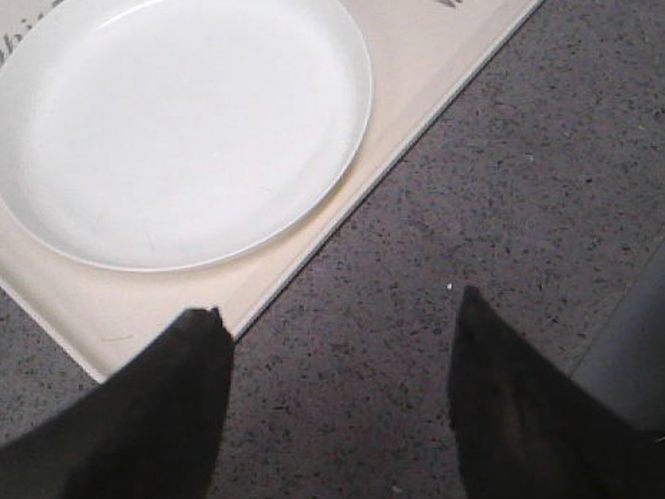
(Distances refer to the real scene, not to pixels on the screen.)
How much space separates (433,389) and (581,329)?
0.06 meters

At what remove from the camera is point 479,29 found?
0.35 m

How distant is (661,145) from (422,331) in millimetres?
141

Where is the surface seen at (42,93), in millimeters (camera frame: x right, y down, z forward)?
(-146, -79, 354)

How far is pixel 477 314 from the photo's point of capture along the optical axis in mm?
114

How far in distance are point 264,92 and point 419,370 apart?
157mm

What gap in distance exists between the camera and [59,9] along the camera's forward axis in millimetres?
361

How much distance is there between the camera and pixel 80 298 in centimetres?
30.9

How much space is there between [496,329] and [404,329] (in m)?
0.18

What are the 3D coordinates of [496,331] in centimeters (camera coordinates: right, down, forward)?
(2.5, 1.2, 10.8)

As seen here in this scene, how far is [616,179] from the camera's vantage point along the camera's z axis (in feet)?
1.02

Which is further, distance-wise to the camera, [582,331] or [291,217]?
[291,217]

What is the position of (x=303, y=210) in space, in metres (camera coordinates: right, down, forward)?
(-0.013, -0.017, 0.309)

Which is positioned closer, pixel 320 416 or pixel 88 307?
pixel 320 416

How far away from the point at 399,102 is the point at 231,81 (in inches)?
3.38

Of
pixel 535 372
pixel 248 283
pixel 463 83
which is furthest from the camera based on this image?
pixel 463 83

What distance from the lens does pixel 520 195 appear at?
31.3 cm

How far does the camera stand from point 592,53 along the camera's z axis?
0.34 meters

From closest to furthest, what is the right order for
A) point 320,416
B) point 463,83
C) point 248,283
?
point 320,416 → point 248,283 → point 463,83

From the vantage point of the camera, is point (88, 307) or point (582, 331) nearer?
point (582, 331)

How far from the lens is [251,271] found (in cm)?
30.8

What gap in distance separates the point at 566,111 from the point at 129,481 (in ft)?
0.97

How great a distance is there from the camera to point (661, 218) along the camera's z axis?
0.30 metres
